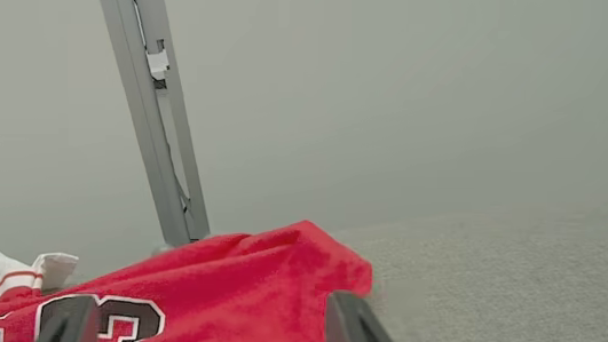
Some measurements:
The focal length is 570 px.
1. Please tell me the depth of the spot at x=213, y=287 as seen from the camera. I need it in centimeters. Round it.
It's roughly 36 centimeters from the lens.
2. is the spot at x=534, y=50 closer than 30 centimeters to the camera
No.
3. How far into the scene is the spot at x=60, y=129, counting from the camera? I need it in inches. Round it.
26 inches or so.
